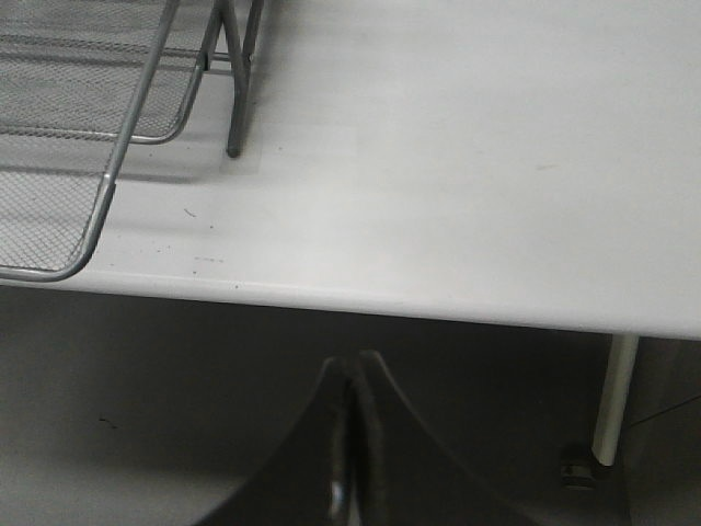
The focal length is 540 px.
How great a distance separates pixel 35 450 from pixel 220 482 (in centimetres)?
37.3

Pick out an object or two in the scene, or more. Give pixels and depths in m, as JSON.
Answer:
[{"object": "table leg", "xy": [612, 400], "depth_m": 0.852}]

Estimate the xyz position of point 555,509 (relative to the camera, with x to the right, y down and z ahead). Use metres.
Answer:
(0.368, 0.456, 0.960)

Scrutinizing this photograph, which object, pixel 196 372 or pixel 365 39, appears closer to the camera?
pixel 365 39

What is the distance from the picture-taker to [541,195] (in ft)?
1.340

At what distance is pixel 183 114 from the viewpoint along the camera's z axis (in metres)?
0.374

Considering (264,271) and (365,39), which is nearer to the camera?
(264,271)

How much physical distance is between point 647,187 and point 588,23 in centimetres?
18.1

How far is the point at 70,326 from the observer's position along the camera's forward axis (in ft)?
3.807

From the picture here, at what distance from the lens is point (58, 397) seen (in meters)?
1.097

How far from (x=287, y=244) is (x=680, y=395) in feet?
2.076

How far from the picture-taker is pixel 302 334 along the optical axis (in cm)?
106.1

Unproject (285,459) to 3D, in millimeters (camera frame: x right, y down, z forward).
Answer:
(-9, 29, 75)

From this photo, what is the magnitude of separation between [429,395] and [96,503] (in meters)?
0.652

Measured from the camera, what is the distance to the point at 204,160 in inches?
16.71

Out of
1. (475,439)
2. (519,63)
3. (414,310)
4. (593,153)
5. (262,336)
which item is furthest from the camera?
(262,336)

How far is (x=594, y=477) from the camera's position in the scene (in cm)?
97.5

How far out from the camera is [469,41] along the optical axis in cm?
48.7
